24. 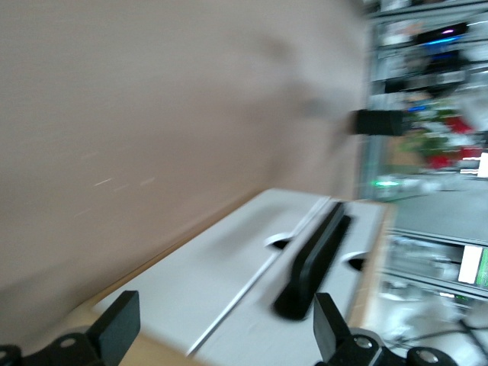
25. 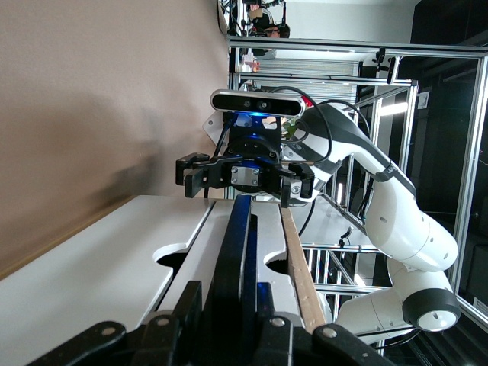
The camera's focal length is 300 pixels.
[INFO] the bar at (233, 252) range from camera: 6 in
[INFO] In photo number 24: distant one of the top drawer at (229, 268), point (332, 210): Point (332, 210)
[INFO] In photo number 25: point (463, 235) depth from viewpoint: 57 in
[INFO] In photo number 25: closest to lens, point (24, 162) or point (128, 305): Point (128, 305)
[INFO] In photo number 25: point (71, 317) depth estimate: 6 in
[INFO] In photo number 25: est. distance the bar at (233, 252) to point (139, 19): 16 in
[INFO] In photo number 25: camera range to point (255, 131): 15 in
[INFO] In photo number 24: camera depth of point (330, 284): 10 in
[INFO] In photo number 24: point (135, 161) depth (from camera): 11 in
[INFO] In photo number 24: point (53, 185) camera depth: 9 in
